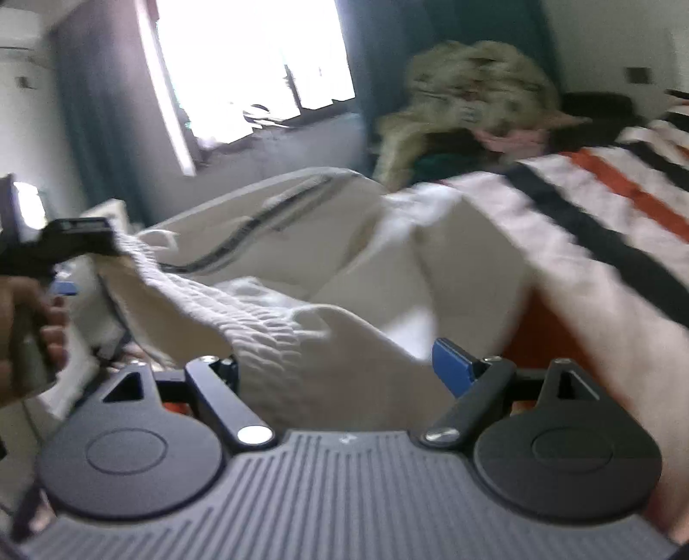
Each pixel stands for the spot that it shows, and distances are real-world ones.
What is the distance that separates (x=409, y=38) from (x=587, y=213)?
1.504m

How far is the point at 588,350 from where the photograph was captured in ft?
0.734

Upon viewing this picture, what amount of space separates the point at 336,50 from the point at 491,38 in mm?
928

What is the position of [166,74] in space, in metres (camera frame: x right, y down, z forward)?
(-1.195, -1.252, 1.543)

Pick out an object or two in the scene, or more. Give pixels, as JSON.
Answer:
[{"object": "cream knitted garment", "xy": [259, 319]}]

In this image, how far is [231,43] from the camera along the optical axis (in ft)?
4.987

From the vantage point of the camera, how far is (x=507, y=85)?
3.701ft

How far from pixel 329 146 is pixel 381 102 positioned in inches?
14.65

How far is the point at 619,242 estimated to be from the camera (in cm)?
33.6

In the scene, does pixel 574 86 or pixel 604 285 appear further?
pixel 574 86

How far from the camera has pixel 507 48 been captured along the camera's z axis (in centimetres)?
102.1

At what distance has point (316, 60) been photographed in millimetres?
1594

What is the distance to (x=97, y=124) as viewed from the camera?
1414 mm

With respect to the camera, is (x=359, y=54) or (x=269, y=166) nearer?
(x=359, y=54)

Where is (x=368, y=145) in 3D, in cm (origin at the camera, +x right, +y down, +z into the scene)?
(8.8, -62.6, 156.1)

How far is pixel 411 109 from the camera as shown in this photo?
1.429 metres

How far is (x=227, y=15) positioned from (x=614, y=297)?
2.249 meters

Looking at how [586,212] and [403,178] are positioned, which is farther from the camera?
[403,178]
